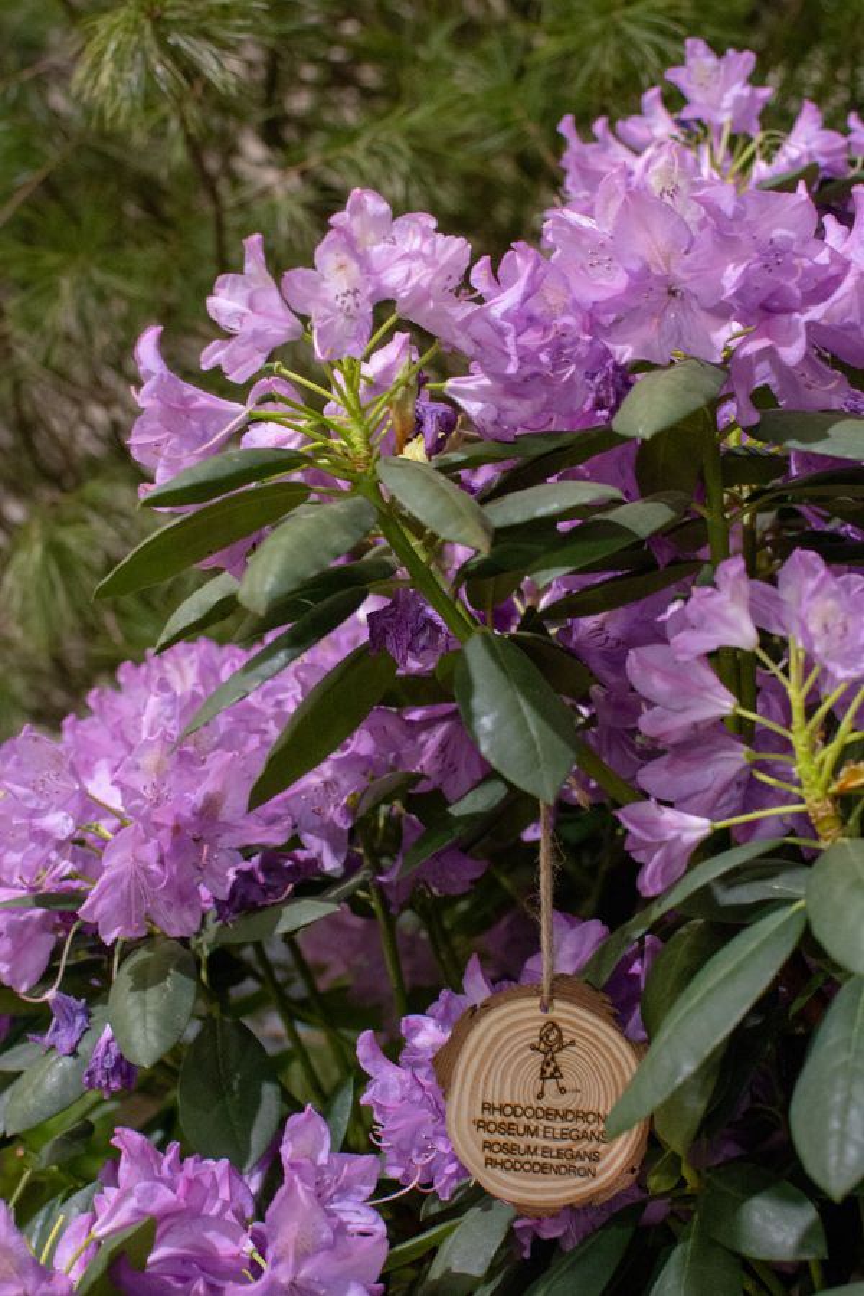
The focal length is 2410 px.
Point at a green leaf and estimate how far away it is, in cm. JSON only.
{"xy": [710, 1011], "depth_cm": 73.0}
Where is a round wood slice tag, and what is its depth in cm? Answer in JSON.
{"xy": [542, 1098], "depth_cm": 82.5}
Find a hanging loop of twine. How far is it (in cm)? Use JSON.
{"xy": [546, 906], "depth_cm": 82.0}
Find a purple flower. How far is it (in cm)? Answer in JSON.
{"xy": [176, 416], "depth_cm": 84.6}
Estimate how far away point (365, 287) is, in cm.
81.2
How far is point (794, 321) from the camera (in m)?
0.819
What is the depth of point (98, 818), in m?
0.965
